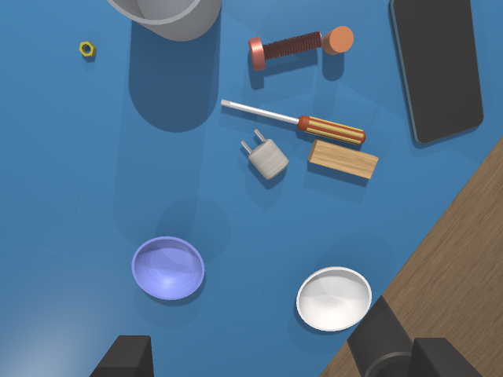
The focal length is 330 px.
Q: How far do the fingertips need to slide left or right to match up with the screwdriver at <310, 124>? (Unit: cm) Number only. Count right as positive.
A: 5.4
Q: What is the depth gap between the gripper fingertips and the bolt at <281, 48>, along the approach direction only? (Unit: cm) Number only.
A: 26.1
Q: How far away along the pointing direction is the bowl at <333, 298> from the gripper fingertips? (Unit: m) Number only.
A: 0.289
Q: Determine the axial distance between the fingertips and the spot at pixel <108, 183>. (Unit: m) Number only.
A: 0.284
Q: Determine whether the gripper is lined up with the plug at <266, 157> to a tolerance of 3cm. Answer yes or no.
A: Yes
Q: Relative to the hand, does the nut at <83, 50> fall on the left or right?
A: left
